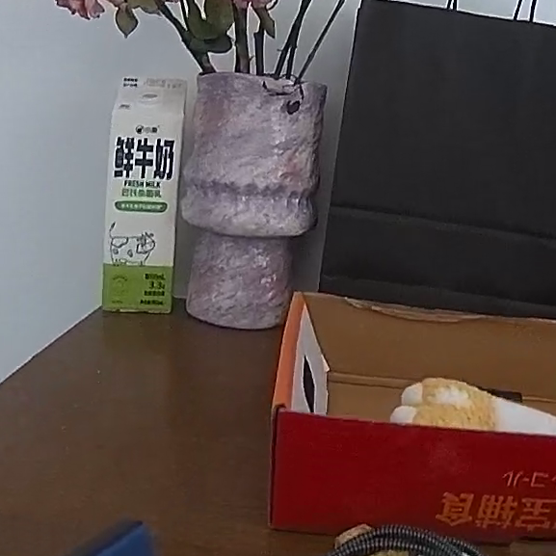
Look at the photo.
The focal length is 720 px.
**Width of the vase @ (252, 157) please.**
About 126 millimetres.

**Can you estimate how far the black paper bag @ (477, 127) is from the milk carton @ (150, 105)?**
About 309 millimetres.

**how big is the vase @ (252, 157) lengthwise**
About 237 millimetres.

